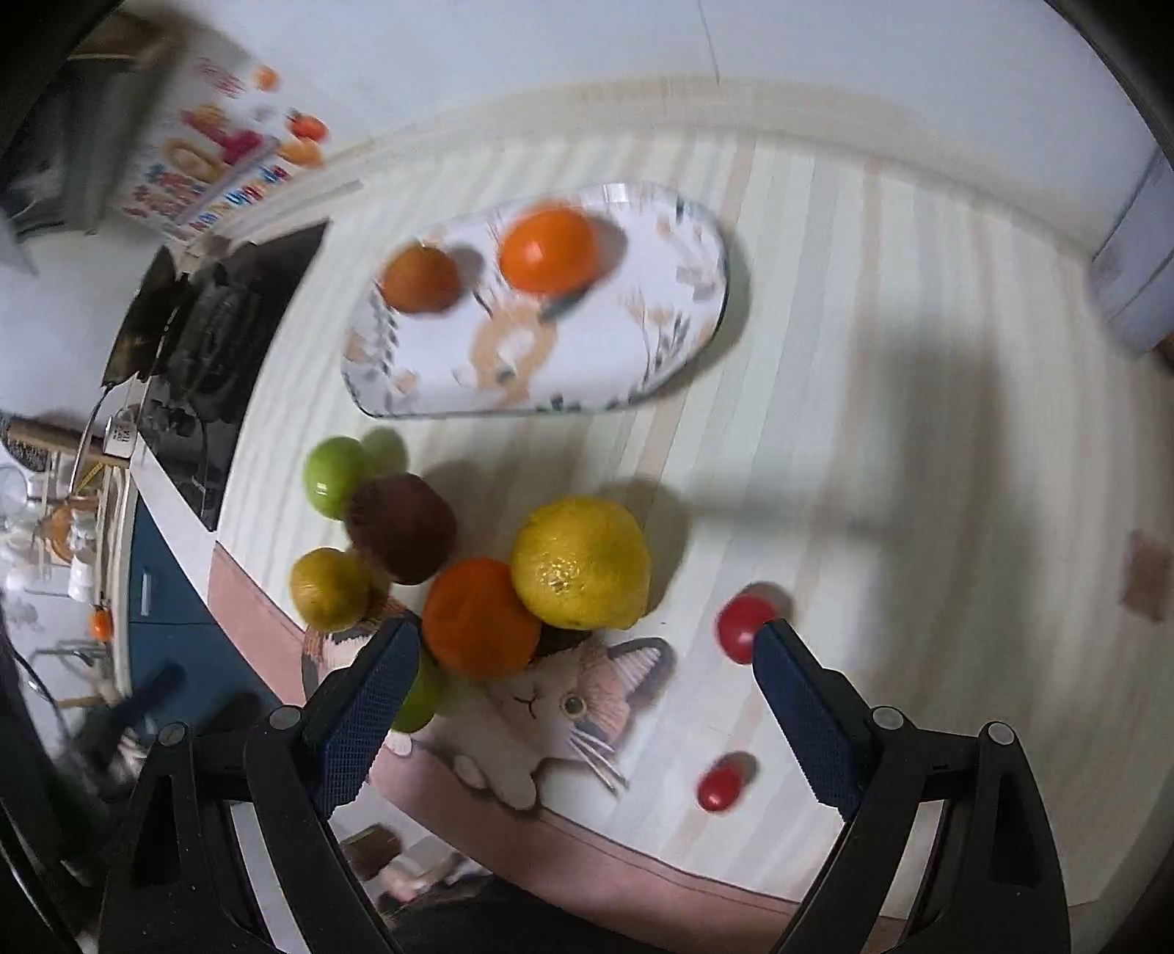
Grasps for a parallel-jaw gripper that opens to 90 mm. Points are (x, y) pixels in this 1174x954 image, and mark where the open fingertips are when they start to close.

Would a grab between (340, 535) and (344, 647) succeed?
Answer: Yes

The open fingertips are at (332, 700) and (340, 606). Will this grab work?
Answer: No

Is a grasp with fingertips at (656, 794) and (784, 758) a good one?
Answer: Yes

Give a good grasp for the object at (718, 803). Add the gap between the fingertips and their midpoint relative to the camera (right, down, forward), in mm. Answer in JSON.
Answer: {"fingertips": [[678, 778], [762, 785]], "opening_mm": 43, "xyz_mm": [67, 139, 184]}

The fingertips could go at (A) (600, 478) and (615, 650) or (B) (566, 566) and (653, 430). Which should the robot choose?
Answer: A

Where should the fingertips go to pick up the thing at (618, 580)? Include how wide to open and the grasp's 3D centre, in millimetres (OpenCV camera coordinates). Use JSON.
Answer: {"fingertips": [[584, 647], [593, 477]], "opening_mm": 78, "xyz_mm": [2, 28, 204]}

